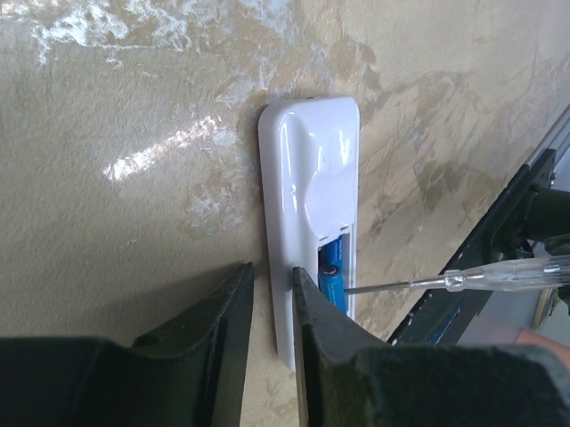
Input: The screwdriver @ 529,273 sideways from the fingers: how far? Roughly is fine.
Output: 11 cm to the right
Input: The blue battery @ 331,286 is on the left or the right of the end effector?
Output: right
